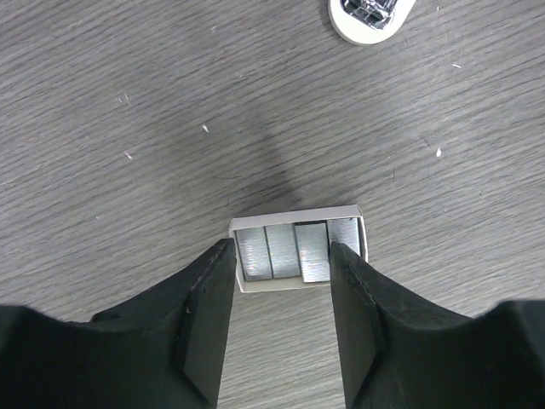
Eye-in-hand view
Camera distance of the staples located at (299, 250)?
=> It's about 15.1 cm away.
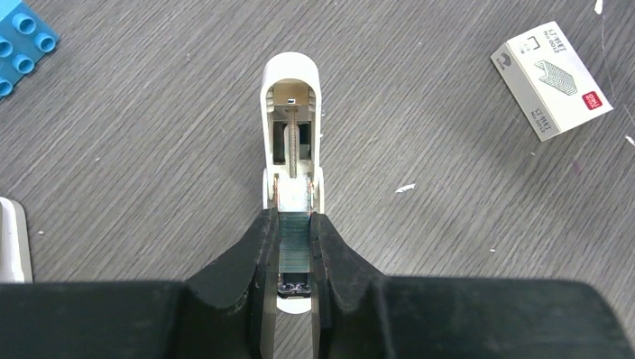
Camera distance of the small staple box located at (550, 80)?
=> It's about 19.8 cm away.
